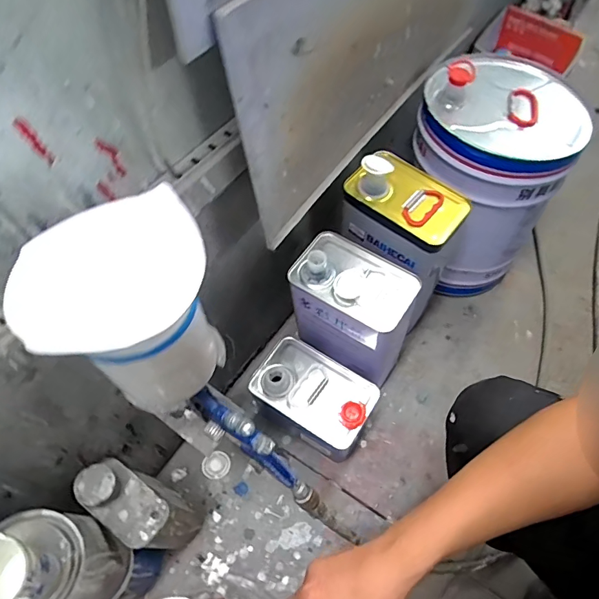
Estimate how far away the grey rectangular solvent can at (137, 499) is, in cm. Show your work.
Endpoints: (90, 465), (183, 547)
Physical size: about 16.9 cm
Size in the image = sqrt((183 - 90)^2 + (547 - 465)^2) = 124 px
Focal length: about 440 px
Distance from the camera = focal length * physical size / size in the image = 440 * 16.9 / 124 = 60.0 cm
